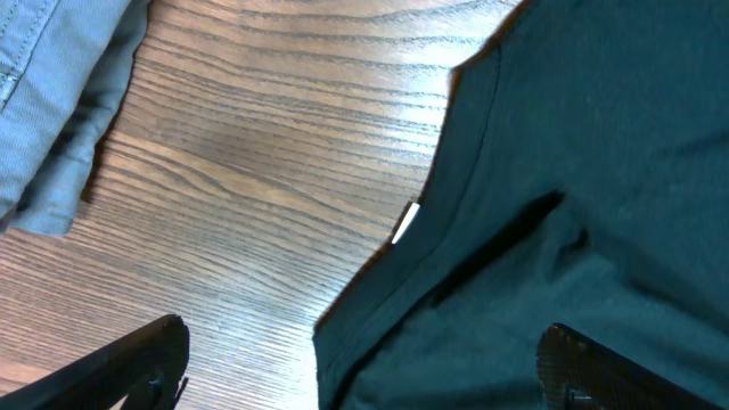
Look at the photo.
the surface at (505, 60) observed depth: 180 millimeters
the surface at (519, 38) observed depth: 179 millimeters
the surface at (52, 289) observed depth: 216 millimeters
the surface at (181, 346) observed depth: 93 millimeters
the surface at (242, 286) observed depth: 217 millimeters
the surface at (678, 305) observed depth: 221 millimeters
